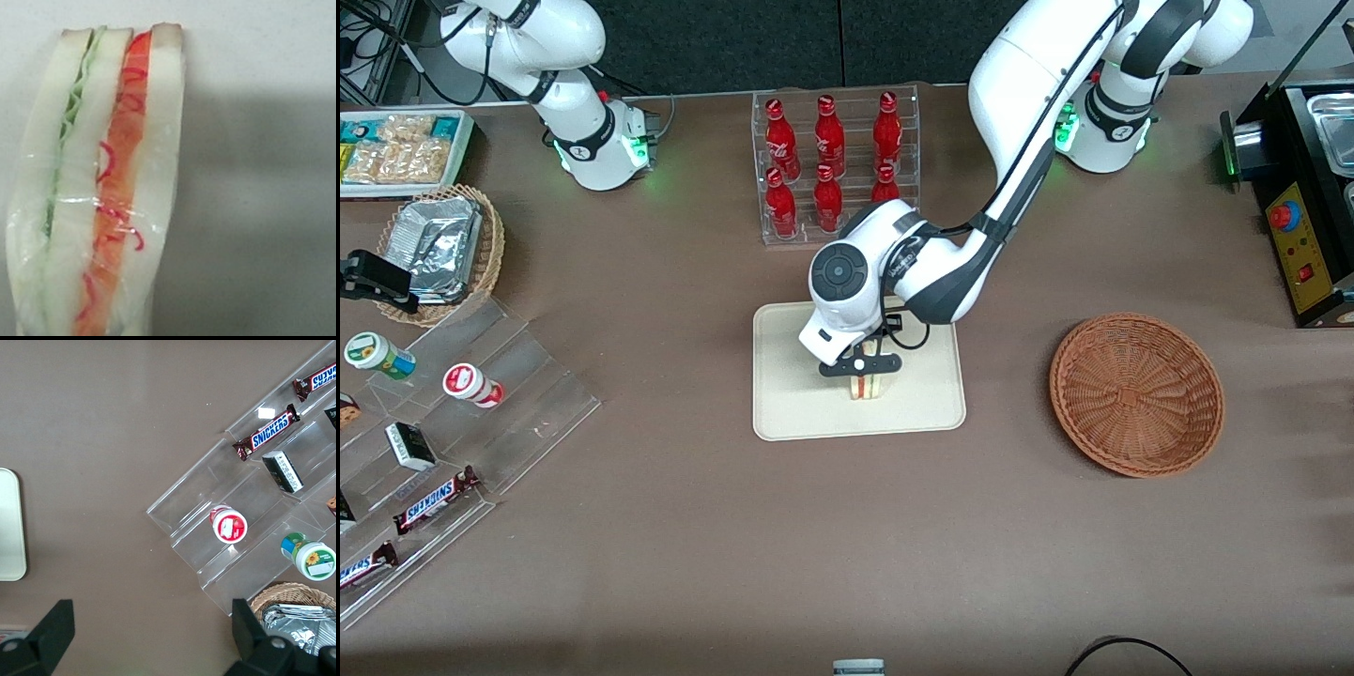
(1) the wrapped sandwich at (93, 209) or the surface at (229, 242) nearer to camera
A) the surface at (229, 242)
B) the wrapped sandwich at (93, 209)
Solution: B
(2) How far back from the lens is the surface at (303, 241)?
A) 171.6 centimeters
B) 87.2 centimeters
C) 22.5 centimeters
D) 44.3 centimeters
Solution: C
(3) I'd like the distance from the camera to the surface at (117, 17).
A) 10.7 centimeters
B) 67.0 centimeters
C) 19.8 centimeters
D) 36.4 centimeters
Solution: C
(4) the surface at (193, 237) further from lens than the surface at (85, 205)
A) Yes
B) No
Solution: A
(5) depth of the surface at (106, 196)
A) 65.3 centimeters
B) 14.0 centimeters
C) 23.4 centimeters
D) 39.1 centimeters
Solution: B
